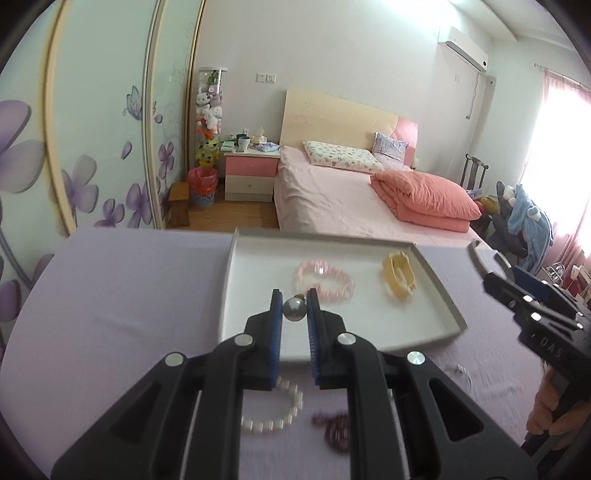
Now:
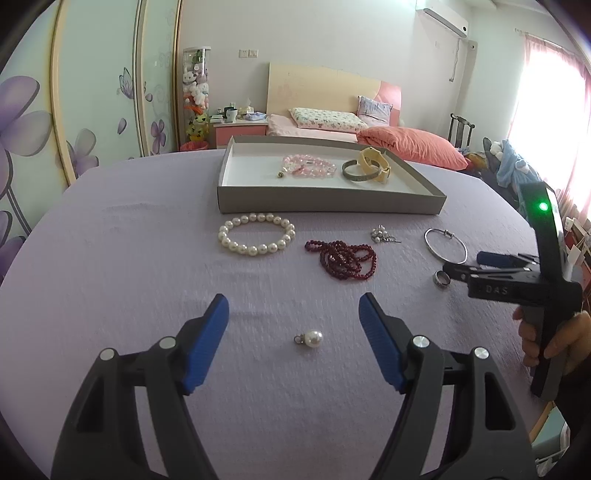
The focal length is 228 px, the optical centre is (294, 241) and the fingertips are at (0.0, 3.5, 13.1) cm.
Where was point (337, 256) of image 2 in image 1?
[342, 434]
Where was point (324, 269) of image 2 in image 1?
[328, 444]
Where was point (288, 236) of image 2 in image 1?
[295, 412]
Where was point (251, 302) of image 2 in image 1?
[258, 476]
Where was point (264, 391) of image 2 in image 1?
out of view
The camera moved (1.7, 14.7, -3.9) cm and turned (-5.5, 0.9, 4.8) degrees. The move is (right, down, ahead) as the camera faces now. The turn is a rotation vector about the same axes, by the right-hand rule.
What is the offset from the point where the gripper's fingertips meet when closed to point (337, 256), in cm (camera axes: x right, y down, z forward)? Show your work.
Same point in image 1: (342, 434)
Lens distortion: too large to triangulate
Estimated depth ~ 20.9 cm
Right of the camera = (x - centre x) * depth / focal length = (337 - 294) * 20.9 / 228 = 3.9 cm
Down from the camera = (y - centre y) * depth / focal length = (256 - 241) * 20.9 / 228 = 1.4 cm
From the fingertips = (right, down, depth) - fingertips = (3.9, 1.4, 20.9) - (0.0, 3.5, 13.1) = (3.9, -2.1, 7.8) cm
Between the fingers? no
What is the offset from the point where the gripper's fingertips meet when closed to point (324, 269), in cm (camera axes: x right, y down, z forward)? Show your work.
Same point in image 1: (328, 444)
Lens distortion: too large to triangulate
Estimated depth ~ 20.5 cm
Right of the camera = (x - centre x) * depth / focal length = (324 - 294) * 20.5 / 228 = 2.7 cm
Down from the camera = (y - centre y) * depth / focal length = (269 - 241) * 20.5 / 228 = 2.5 cm
From the fingertips = (right, down, depth) - fingertips = (2.7, 2.5, 20.5) - (0.0, 3.5, 13.1) = (2.7, -1.0, 7.4) cm
Between the fingers? no
